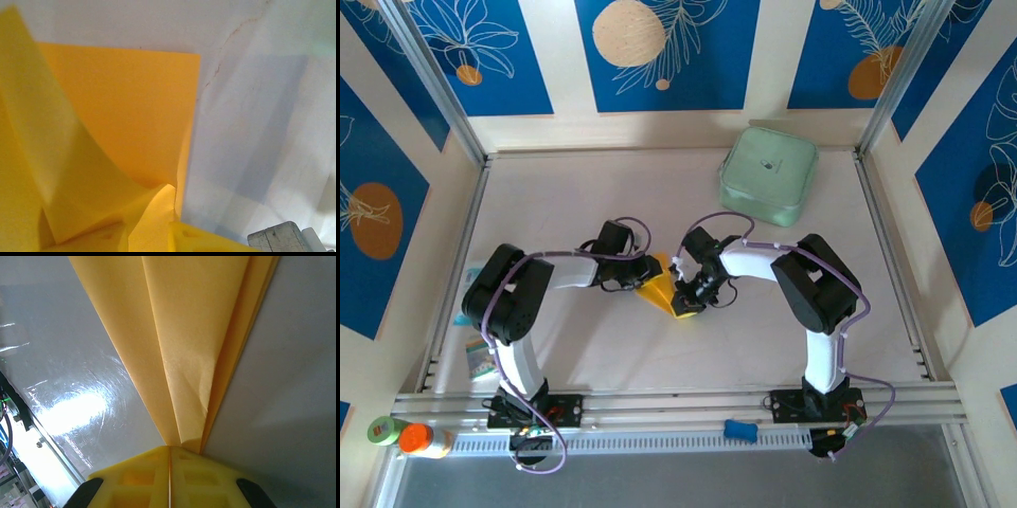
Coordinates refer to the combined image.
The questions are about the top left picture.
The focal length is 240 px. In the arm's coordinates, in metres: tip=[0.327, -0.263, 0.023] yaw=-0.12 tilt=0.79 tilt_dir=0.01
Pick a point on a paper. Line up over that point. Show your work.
Paper: pixel (123, 115)
Going straight down, the gripper lands at: (139, 230)
Gap right in the picture ≈ -0.005 m
Gap up in the picture ≈ 0.048 m
Picture right, in the arm's axes = (cos(yaw), sin(yaw)) = (cos(-0.12), sin(-0.12)) = (0.993, -0.120)
Picture up, in the arm's axes = (-sin(yaw), cos(yaw)) = (0.120, 0.993)
Move = gap right * picture right + gap up * picture up = -0.005 * (0.993, -0.120) + 0.048 * (0.120, 0.993) = (0.001, 0.048) m
Goal = tip + move = (0.327, -0.263) + (0.001, 0.048) = (0.328, -0.215) m
Distance to move = sqrt(0.001^2 + 0.048^2) = 0.048 m
Lined up before moving (within 0.02 m)? 0.048 >= 0.02, so no
